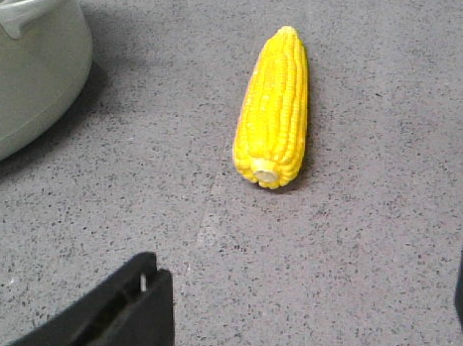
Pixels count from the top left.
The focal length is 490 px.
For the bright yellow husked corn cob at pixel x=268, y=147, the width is 4.9 cm.
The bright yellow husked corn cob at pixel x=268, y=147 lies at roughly 33.7 cm from the camera.
